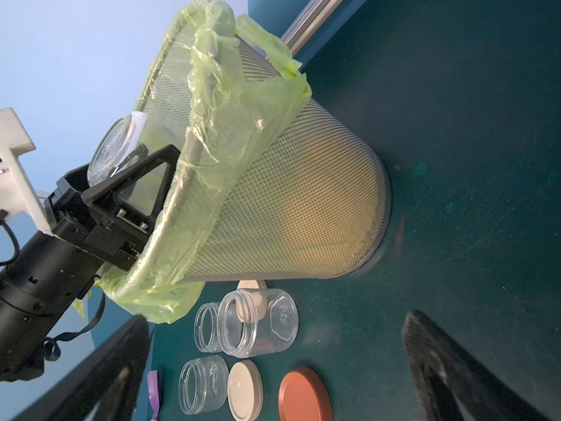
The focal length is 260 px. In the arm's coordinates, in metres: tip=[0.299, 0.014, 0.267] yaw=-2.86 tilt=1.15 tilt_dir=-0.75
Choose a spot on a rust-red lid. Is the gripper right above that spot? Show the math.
Rust-red lid: pixel (304, 404)
Going straight down, the gripper lands at: (471, 321)
Error right in the image ~ -0.208 m
Error up in the image ~ -0.097 m
Image right, in the arm's axes = (cos(yaw), sin(yaw)) = (cos(-2.86), sin(-2.86)) = (-0.961, -0.278)
Image up, in the arm's axes = (-sin(yaw), cos(yaw)) = (0.278, -0.961)
Move = error right * image right + error up * image up = -0.208 * (-0.961, -0.278) + (-0.097) * (0.278, -0.961) = (0.173, 0.151) m
Goal = tip + move = (0.299, 0.014) + (0.173, 0.151) = (0.472, 0.165) m
Length of the move = sqrt(0.173**2 + 0.151**2) = 0.230 m
Lined up (within 0.02 m)? 0.230 >= 0.02, so no
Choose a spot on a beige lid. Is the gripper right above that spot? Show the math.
Beige lid: pixel (243, 381)
Going straight down, the gripper lands at: (471, 321)
Error right in the image ~ -0.349 m
Error up in the image ~ -0.096 m
Image right, in the arm's axes = (cos(yaw), sin(yaw)) = (cos(-2.86), sin(-2.86)) = (-0.961, -0.278)
Image up, in the arm's axes = (-sin(yaw), cos(yaw)) = (0.278, -0.961)
Move = error right * image right + error up * image up = -0.349 * (-0.961, -0.278) + (-0.096) * (0.278, -0.961) = (0.309, 0.189) m
Goal = tip + move = (0.299, 0.014) + (0.309, 0.189) = (0.608, 0.203) m
Length of the move = sqrt(0.309**2 + 0.189**2) = 0.362 m
Lined up (within 0.02 m)? 0.362 >= 0.02, so no
